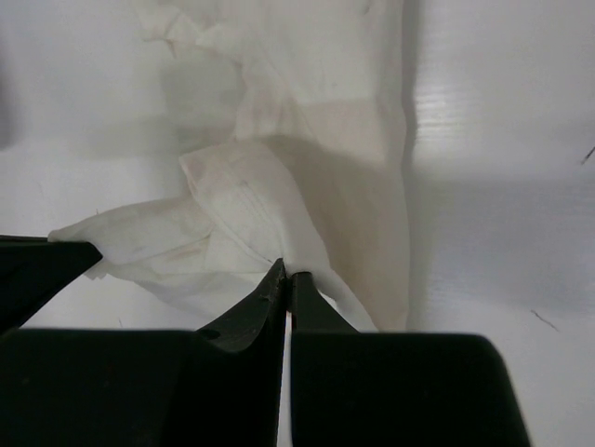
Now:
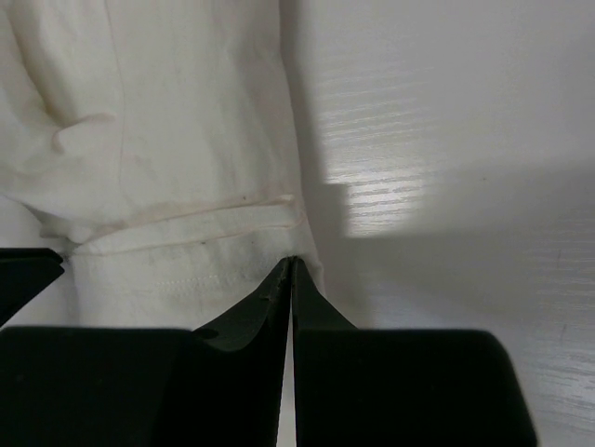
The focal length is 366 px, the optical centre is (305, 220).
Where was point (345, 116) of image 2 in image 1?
out of view
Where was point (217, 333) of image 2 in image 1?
on the gripper
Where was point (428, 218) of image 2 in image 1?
out of view
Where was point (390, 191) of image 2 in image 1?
out of view
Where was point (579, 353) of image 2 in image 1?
out of view
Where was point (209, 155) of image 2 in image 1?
out of view
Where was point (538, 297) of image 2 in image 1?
out of view
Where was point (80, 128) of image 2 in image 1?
out of view
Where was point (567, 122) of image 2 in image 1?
out of view
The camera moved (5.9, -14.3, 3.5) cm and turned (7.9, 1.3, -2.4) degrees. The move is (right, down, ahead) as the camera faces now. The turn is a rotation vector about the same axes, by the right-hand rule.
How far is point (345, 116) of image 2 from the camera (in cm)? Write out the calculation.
Same point in image 1: out of view, so can't triangulate
Depth by eye ≈ 15.0 cm
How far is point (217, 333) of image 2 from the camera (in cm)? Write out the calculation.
Same point in image 1: it moves with the camera, so can't triangulate
Depth by eye ≈ 7.6 cm
